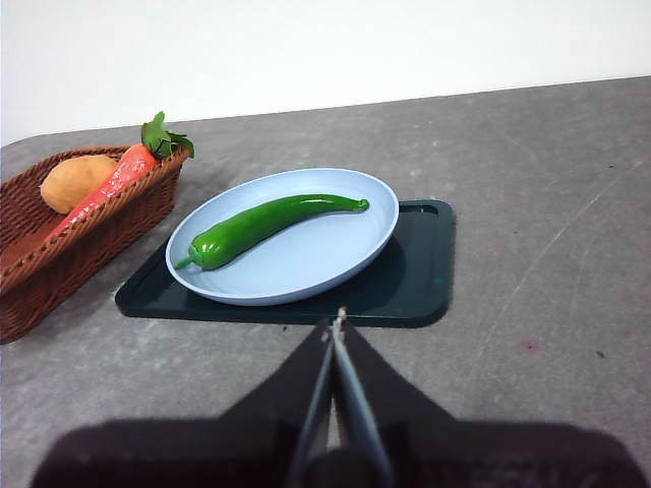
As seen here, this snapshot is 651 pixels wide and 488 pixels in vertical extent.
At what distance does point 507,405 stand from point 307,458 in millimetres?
188

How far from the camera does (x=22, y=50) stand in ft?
2.687

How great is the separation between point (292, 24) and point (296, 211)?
1.335 feet

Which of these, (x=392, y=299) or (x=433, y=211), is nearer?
(x=392, y=299)

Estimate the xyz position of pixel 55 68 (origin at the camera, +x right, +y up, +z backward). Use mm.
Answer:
(-501, 314, -829)

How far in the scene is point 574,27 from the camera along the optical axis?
24.08 inches

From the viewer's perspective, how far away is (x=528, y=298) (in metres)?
0.305

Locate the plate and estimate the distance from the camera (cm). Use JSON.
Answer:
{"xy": [306, 265], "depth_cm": 37.3}

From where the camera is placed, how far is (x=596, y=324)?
0.905 ft

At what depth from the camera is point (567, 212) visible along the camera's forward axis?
38.0cm

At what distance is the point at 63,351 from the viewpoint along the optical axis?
341 millimetres

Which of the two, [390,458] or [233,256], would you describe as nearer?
[390,458]

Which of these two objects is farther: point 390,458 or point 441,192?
point 441,192

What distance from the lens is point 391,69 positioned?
0.700 meters

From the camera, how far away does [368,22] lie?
669 mm

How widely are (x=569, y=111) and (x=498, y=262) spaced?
1.081 feet

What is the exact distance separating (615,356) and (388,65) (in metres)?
0.559

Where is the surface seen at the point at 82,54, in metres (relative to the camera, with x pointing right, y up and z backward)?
(-0.436, 0.328, -0.801)

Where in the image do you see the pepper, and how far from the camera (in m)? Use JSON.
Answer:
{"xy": [267, 224], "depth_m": 0.409}
